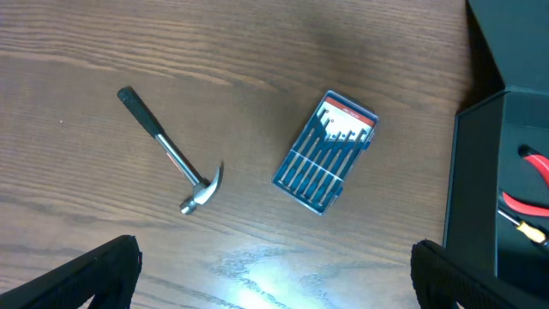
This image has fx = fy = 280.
**Question:** Teleop check — nudging the hand 30 cm forward, would it still be short of the screwdriver near (534, 234)?
**Answer:** no

**Question:** Is the screwdriver near (534, 234) located at the right of the gripper, in this picture?
**Answer:** yes

